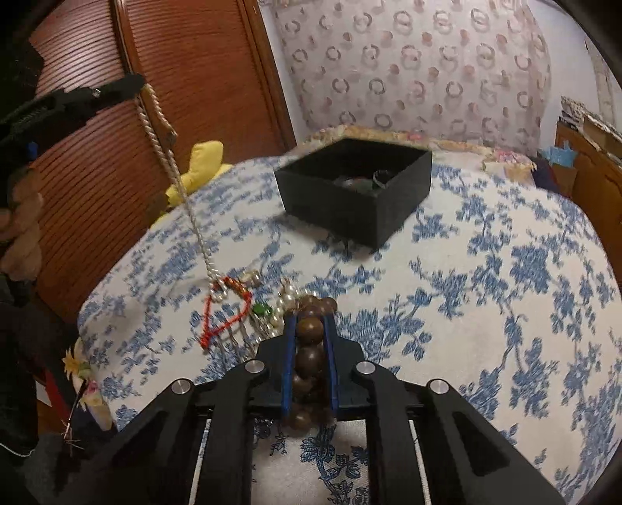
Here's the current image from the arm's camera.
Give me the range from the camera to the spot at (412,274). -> Roughly 18.1 centimeters.
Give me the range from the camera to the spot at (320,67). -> Roughly 158.4 centimeters.
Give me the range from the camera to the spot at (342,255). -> Roughly 21.3 centimeters.
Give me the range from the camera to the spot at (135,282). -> Roughly 25.8 centimeters.
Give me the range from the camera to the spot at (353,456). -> Roughly 9.8 centimeters.
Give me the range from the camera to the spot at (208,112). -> Roughly 82.3 centimeters.
